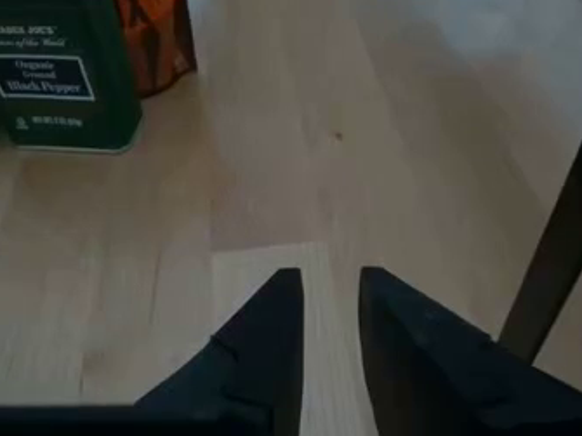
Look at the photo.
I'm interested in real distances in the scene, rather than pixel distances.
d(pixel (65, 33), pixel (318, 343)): 14.9 cm
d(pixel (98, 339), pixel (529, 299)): 14.0 cm
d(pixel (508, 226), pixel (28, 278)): 18.5 cm
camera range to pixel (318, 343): 19.0 cm
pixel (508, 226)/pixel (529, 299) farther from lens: pixel (508, 226)
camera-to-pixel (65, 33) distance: 21.0 cm
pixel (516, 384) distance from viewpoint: 6.3 cm
